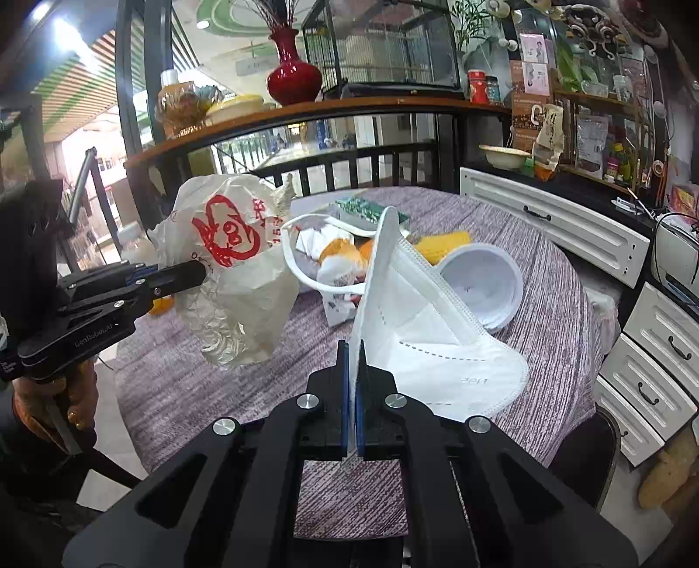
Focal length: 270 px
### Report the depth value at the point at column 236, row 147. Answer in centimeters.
Roughly 124.5 centimeters

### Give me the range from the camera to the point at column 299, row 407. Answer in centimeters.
Roughly 7.5 centimeters

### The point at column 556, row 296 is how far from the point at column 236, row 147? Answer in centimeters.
Roughly 152.3 centimeters

